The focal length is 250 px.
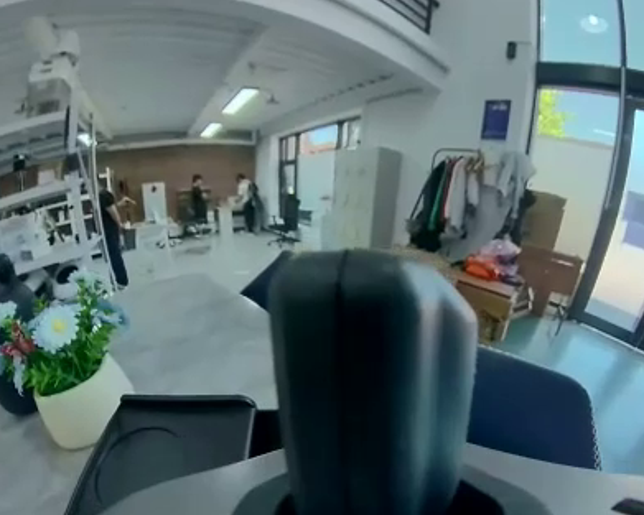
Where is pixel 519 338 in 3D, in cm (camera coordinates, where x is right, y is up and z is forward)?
(174.7, -66.5, 170.1)

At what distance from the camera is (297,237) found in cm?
610.5

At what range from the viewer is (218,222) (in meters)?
7.05

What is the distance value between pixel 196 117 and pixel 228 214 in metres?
2.57

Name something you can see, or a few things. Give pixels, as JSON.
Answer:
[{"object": "container", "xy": [155, 450]}]

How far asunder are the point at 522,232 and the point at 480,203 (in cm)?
56.5

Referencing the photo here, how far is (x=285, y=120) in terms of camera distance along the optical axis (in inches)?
236.69

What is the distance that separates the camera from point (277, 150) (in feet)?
21.14

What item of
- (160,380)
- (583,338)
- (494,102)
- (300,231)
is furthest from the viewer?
(300,231)

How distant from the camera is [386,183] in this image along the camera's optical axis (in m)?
3.55

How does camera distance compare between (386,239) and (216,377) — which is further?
(386,239)

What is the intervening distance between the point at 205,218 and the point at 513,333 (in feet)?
23.34

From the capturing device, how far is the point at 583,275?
180.0 cm

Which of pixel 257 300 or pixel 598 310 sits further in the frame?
pixel 598 310

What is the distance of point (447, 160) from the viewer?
2491mm

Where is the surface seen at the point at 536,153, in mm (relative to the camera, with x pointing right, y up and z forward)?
(2323, 1326, 2188)

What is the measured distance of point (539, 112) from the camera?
208.0 cm

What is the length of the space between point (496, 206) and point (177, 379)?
2.82 metres
